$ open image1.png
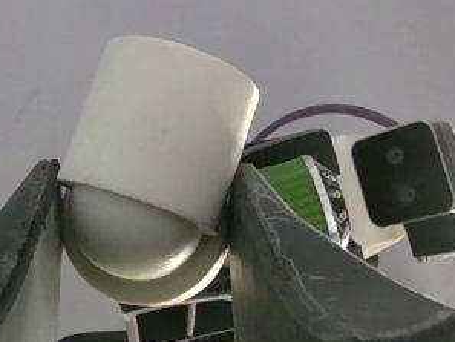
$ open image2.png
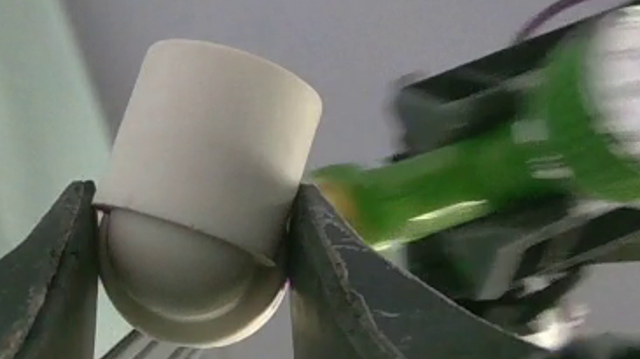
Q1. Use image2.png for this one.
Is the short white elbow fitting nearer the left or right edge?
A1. left

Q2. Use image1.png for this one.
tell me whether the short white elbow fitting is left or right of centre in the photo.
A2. left

